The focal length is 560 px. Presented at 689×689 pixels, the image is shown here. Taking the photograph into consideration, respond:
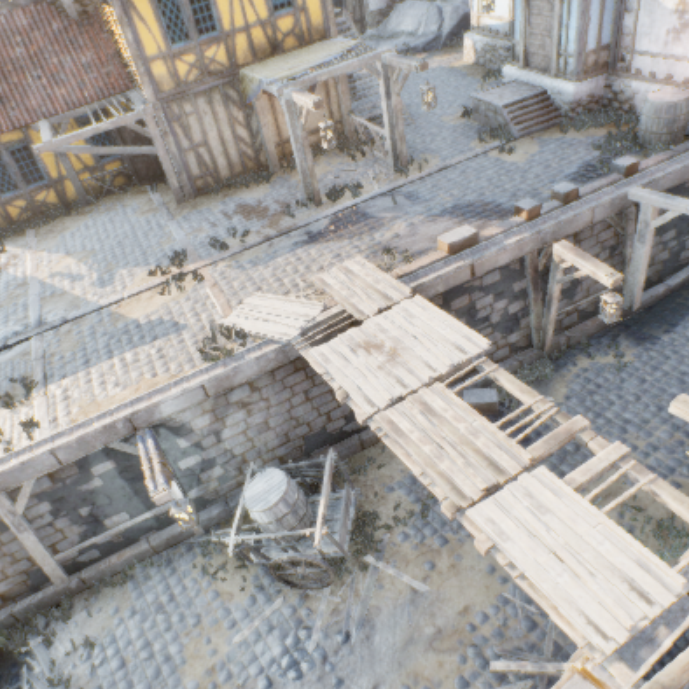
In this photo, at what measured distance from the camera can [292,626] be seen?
9.86 m

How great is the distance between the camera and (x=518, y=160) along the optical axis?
15125mm

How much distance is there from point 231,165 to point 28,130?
6.39 metres

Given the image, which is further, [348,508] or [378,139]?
[378,139]

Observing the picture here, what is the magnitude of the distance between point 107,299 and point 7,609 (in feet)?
22.7

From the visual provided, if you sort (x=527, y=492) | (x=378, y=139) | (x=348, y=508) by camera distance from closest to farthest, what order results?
(x=527, y=492) → (x=348, y=508) → (x=378, y=139)

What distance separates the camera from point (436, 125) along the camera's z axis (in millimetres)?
18152

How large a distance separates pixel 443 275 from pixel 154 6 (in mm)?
10325

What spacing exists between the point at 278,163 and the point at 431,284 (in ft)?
27.2

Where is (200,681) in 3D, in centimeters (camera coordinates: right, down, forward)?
(-250, 579, 938)

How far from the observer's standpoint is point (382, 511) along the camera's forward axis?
1140 centimetres

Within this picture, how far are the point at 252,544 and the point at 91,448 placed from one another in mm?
3409

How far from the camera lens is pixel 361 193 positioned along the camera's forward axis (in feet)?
49.7

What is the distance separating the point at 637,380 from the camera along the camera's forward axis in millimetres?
12978

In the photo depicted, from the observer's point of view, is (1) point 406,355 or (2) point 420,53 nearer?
(1) point 406,355

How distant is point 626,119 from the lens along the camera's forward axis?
612 inches

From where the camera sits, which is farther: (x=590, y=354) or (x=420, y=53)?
(x=420, y=53)

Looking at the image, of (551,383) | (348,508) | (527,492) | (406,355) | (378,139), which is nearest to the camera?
(527,492)

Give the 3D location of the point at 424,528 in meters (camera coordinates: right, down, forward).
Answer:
(1.52, 3.60, 10.96)

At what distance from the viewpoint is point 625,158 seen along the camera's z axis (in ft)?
43.5

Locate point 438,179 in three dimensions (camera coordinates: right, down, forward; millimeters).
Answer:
(2440, -4377, 15123)

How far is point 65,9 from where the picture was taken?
669 inches

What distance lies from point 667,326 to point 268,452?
396 inches
